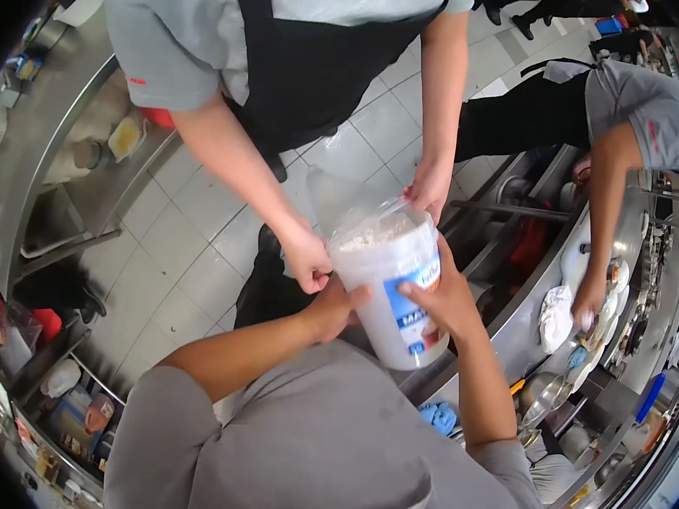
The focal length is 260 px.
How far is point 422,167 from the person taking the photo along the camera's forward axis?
14.17 inches

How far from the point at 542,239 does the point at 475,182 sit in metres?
0.642

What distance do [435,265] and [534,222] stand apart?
0.928m

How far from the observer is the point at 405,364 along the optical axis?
0.392 metres

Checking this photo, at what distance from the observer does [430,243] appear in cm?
33.4

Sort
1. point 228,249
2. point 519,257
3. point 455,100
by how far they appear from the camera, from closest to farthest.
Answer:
point 455,100, point 519,257, point 228,249

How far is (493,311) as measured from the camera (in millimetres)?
890

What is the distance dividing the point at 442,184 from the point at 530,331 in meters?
0.619

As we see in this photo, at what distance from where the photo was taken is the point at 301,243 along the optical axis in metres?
0.331

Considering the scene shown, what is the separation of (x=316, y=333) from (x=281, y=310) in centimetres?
26.1

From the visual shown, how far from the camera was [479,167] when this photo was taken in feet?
4.581

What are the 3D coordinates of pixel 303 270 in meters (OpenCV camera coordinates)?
(-0.048, 0.021, 0.345)

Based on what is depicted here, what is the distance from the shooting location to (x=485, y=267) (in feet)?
2.988

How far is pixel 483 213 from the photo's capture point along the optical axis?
47.79 inches

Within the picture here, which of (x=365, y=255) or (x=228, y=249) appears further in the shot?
(x=228, y=249)

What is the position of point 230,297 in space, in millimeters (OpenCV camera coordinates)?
(-565, 219, 1253)

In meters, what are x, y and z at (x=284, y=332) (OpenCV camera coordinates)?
(-0.079, 0.112, 0.359)

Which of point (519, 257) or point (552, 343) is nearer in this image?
point (552, 343)

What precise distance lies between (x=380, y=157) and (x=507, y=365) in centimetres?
109.3

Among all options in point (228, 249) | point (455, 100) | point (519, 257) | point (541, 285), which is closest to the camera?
point (455, 100)

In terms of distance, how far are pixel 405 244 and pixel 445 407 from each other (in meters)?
0.545

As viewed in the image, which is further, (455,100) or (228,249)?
(228,249)

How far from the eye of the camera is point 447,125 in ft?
1.051
